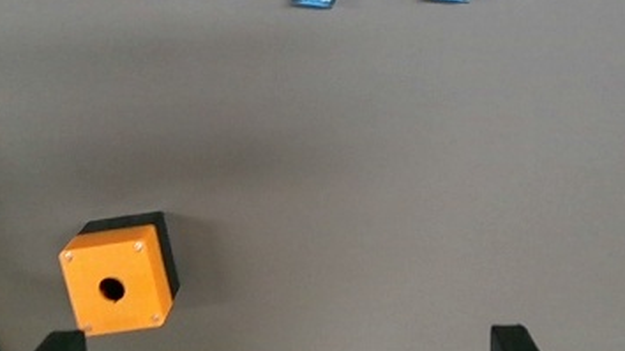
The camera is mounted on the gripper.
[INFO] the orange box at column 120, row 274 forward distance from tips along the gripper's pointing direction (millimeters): 378
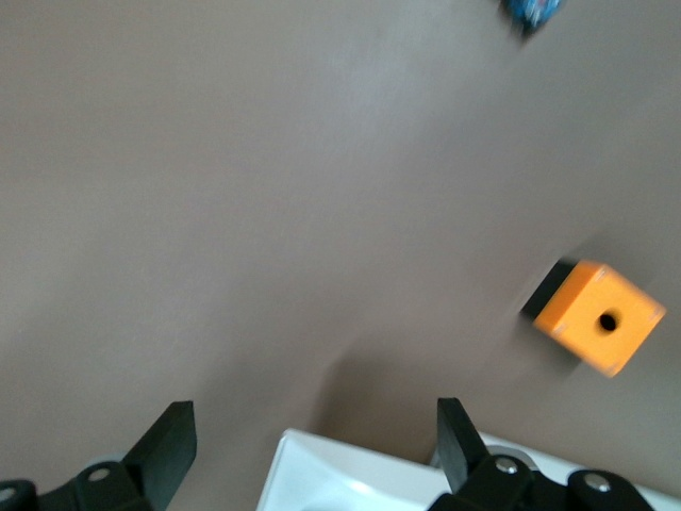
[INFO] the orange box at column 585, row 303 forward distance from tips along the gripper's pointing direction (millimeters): 199
